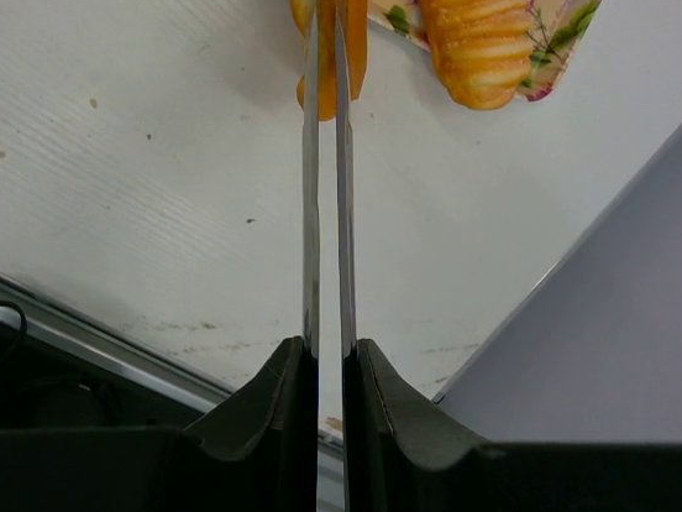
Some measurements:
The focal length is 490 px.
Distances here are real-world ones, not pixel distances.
The segment joining point (509, 108) and point (114, 454) has a length of 333mm.
The depth of point (114, 454) is 40mm.
Between point (79, 36) and point (509, 108), the nearer to the camera turns out to be point (79, 36).
